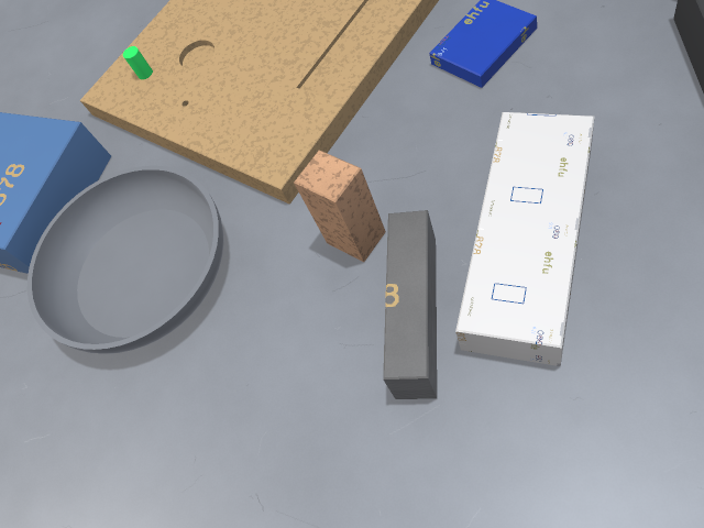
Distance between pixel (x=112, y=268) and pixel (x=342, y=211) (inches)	6.7
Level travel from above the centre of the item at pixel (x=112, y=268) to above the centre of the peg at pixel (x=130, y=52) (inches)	6.1
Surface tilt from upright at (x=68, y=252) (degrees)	40
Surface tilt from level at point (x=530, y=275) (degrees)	0
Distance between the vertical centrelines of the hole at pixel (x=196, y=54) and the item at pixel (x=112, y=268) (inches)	6.5
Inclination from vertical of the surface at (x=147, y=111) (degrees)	90
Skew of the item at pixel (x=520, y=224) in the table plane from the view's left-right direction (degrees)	75
